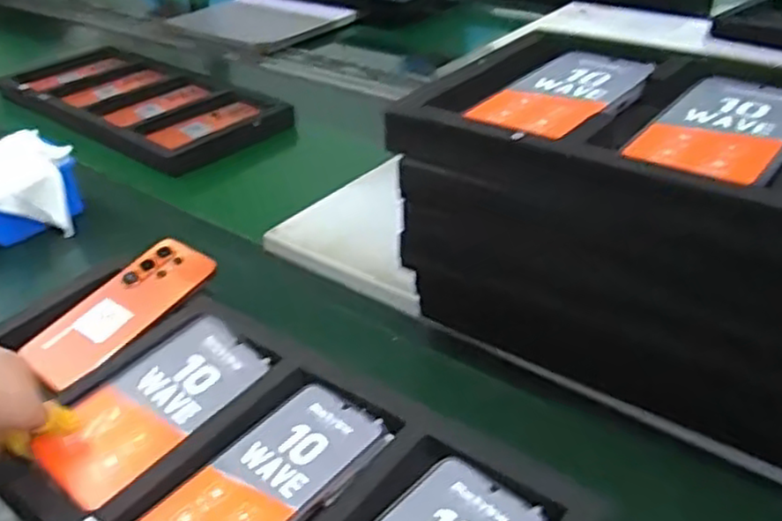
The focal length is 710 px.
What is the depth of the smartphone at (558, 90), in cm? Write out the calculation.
Edge pixels: (463, 116), (653, 65)
Actual size across the line of sight ≈ 14.2 cm
Apparent size = sqrt((653 - 463)^2 + (116 - 65)^2) = 197 px
Depth = focal length * actual size / apparent size = 710 * 14.2 / 197 = 51.2 cm
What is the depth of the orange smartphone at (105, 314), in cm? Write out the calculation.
Edge pixels: (37, 374), (198, 251)
Actual size across the line of sight ≈ 17.5 cm
Apparent size = sqrt((198 - 37)^2 + (374 - 251)^2) = 203 px
Depth = focal length * actual size / apparent size = 710 * 17.5 / 203 = 61.2 cm
